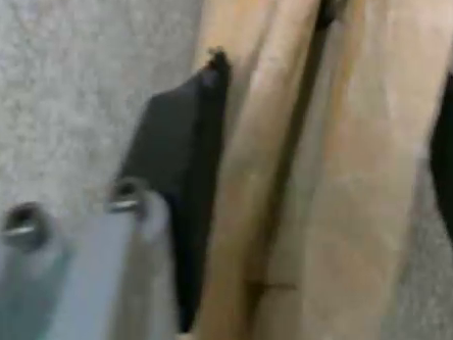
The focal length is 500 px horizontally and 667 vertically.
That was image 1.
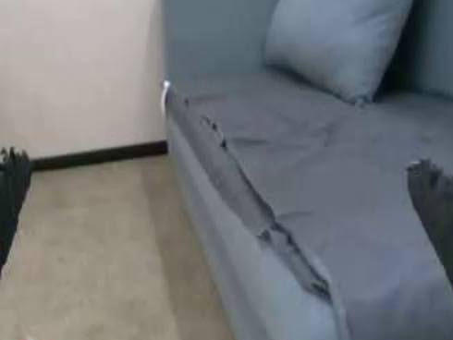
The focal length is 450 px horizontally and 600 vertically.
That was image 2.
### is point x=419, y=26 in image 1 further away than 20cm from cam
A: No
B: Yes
A: No

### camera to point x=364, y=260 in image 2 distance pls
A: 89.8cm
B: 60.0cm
B: 60.0cm

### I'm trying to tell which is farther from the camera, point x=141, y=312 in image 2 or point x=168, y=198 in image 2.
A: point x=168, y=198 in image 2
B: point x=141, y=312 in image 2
A: point x=168, y=198 in image 2

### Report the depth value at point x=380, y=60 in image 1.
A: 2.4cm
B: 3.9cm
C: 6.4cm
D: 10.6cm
D: 10.6cm

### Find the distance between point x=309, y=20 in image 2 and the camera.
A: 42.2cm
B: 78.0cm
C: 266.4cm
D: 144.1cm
D: 144.1cm

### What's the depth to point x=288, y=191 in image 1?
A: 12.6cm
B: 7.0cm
A: 12.6cm

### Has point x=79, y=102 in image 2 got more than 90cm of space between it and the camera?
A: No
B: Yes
B: Yes

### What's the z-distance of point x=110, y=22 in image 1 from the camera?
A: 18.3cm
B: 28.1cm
A: 18.3cm

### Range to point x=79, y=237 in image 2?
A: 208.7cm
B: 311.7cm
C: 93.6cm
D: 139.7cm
D: 139.7cm

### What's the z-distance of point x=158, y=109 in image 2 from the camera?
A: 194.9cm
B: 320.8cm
A: 194.9cm

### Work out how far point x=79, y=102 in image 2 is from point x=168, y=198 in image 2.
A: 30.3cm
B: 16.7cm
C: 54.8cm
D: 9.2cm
C: 54.8cm

